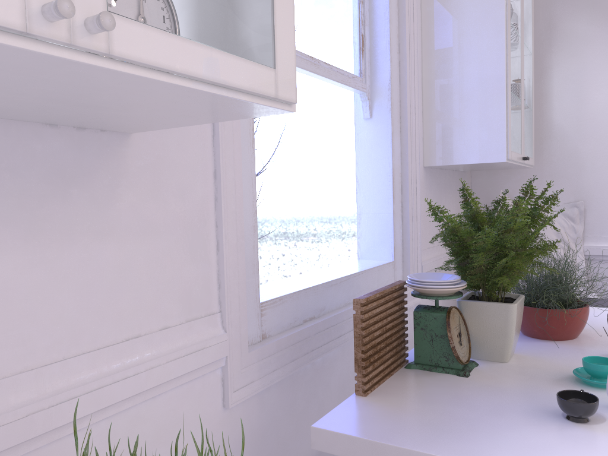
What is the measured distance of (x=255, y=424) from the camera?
55.4 inches

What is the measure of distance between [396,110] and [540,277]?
1016 millimetres

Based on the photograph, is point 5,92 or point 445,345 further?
point 445,345

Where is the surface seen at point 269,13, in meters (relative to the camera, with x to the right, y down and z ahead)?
(-0.05, -0.31, 0.77)

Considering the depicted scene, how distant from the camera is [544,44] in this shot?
3123mm

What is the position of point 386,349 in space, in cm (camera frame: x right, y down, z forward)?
(22, 32, 137)

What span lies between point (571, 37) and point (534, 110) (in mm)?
446

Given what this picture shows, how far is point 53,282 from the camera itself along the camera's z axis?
907mm

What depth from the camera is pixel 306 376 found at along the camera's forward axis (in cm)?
164

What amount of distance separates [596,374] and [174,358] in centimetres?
100

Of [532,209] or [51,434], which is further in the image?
[532,209]

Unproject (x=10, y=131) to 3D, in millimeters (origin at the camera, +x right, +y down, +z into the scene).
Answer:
(-469, -154, 842)

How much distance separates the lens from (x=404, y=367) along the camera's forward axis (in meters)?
1.46

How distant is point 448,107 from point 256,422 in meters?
1.75

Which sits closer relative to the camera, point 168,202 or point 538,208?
point 168,202

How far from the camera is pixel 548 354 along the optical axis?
1.55m

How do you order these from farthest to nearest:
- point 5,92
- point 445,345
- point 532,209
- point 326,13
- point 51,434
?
point 326,13 > point 532,209 > point 445,345 > point 51,434 > point 5,92

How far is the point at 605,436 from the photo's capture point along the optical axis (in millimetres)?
1022

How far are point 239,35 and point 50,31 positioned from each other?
29 cm

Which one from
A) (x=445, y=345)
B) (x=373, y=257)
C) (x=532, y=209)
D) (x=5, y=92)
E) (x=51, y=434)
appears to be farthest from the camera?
(x=373, y=257)

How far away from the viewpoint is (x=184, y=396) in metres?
1.18

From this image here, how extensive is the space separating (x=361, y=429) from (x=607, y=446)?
46 centimetres

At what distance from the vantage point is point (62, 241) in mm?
920
